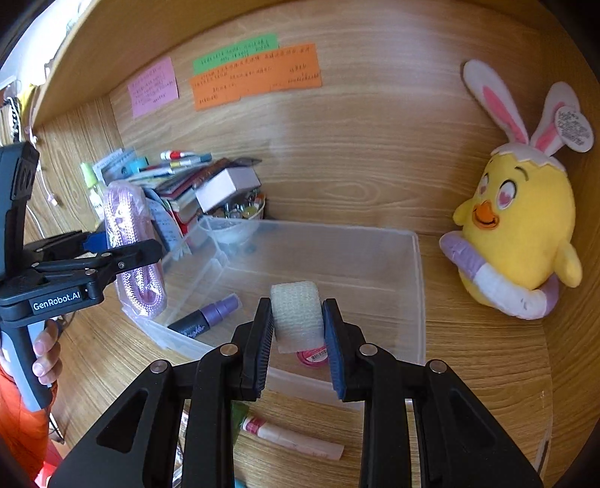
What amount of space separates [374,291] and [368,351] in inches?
7.53

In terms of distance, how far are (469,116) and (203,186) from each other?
0.370m

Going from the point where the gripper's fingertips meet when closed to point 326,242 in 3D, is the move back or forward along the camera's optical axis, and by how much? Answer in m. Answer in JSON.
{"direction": "forward", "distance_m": 0.119}

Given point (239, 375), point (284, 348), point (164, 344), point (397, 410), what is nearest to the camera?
point (397, 410)

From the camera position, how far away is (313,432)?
0.146 m

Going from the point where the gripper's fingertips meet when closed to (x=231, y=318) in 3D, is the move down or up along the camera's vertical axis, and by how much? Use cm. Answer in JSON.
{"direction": "down", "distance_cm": 4.2}

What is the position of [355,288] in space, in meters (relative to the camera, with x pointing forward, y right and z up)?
(0.260, 0.069, -0.045)

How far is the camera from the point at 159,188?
0.926 ft

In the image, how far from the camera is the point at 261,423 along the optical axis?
0.147 m

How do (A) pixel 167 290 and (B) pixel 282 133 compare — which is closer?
(A) pixel 167 290

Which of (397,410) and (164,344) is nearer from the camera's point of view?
(397,410)

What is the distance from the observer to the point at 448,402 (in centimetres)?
4.4

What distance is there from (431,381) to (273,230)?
22.5 centimetres

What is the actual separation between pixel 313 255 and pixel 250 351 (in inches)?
7.74

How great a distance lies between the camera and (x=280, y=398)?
17.5 centimetres

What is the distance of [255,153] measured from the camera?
0.328m

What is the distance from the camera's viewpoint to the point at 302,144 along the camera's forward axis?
298 mm

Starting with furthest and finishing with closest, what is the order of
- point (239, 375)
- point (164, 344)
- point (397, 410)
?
point (164, 344) > point (239, 375) > point (397, 410)

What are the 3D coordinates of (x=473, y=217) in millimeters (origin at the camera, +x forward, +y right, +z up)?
(187, 184, 32)

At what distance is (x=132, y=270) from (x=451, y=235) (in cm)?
29.7

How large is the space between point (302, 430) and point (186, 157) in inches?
16.05

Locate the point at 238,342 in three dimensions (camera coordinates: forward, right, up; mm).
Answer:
(82, -22, -36)

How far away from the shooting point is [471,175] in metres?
0.233

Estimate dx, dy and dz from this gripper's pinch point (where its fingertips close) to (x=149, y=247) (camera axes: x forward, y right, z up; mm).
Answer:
(17, -108, 37)

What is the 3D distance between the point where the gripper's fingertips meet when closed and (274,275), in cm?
16.7

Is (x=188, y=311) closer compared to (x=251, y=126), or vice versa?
(x=188, y=311)

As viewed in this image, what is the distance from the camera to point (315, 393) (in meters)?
0.145
